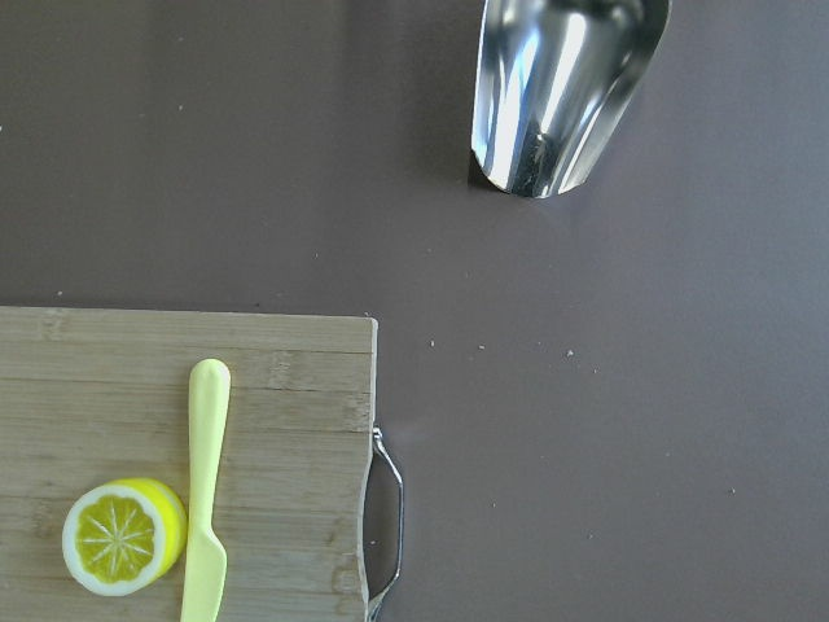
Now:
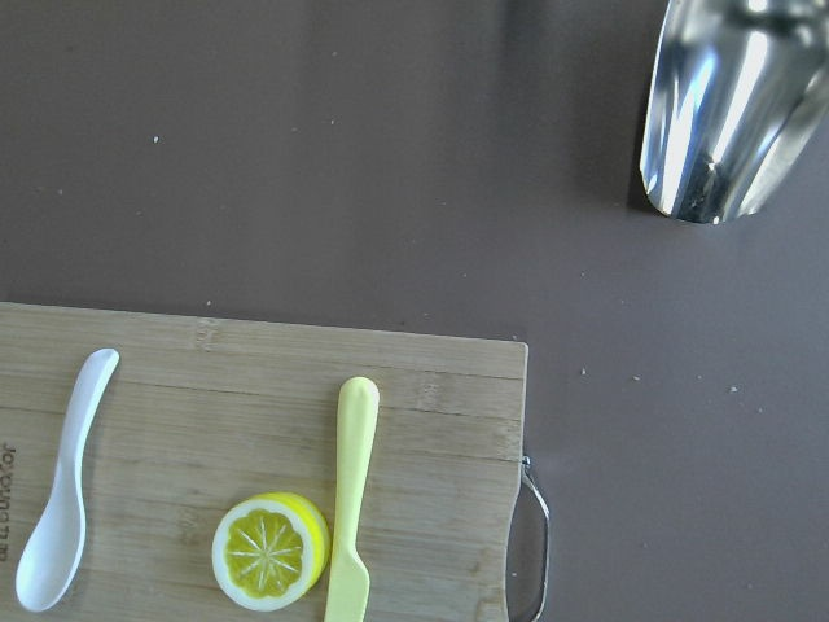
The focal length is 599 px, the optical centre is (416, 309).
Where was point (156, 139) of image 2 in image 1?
[1, 128]
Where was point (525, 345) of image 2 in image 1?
[373, 320]
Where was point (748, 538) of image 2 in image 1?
[589, 492]
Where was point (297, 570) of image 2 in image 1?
[149, 553]
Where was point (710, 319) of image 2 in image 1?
[548, 288]
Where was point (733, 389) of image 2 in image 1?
[570, 352]
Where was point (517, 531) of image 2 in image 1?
[374, 501]
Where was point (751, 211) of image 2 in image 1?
[576, 184]
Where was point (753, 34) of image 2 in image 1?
[572, 15]
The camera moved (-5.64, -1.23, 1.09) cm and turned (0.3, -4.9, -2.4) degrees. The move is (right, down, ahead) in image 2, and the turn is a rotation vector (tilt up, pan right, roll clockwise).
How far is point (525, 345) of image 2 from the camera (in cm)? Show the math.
Same point in image 1: (373, 320)
Lens distortion: small
Without the rotation = (373, 320) rotated by (-0.3, 4.9, 2.4) degrees = (424, 322)
Disparity in x = 424 - 525 = -101 px
Pixels from centre = 424 - 416 = 8 px
Depth = (focal length · move right - pixels from centre · move ahead) / disparity = (599 · (-5.64) - 8 · 1.09) / (-101) = (-3378.36 - 8.72) / (-101) = -3387.08 / (-101) = 33.5 cm
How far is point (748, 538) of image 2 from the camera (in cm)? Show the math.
Same point in image 1: (589, 492)
Lens distortion: small
Without the rotation = (589, 492) rotated by (-0.3, 4.9, 2.4) degrees = (638, 509)
Disparity in x = 638 - 748 = -110 px
Pixels from centre = 638 - 416 = 222 px
Depth = (focal length · move right - pixels from centre · move ahead) / disparity = (599 · (-5.64) - 222 · 1.09) / (-110) = (-3378.36 - 241.98) / (-110) = -3620.34 / (-110) = 32.9 cm
